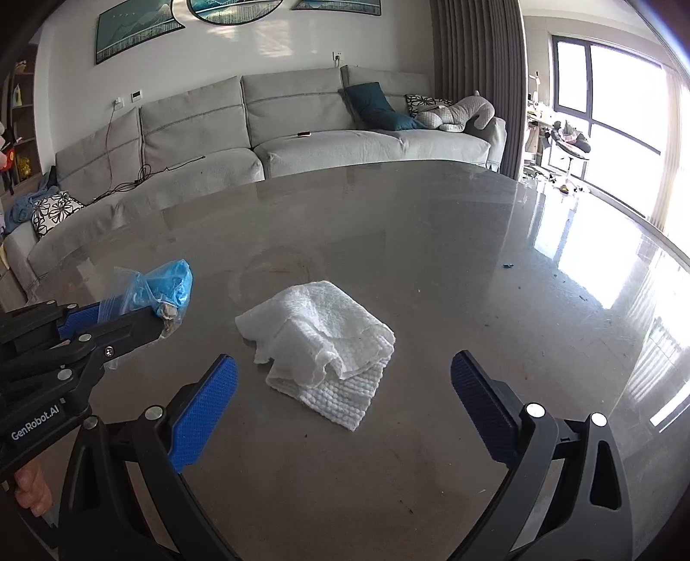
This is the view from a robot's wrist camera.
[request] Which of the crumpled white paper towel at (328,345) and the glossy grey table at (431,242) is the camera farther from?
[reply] Looks like the glossy grey table.
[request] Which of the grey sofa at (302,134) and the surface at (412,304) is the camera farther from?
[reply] Looks like the grey sofa at (302,134).
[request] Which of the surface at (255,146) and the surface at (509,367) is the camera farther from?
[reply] Looks like the surface at (255,146).
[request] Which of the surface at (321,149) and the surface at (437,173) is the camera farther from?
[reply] Looks like the surface at (321,149).
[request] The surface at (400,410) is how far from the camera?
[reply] About 152mm from the camera.
